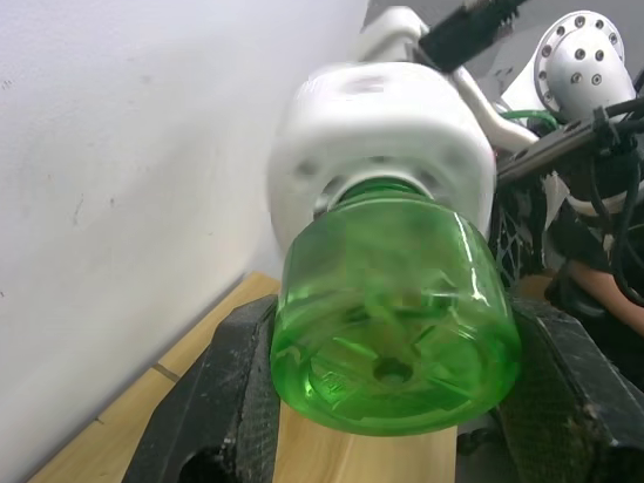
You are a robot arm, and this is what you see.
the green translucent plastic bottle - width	39 mm.
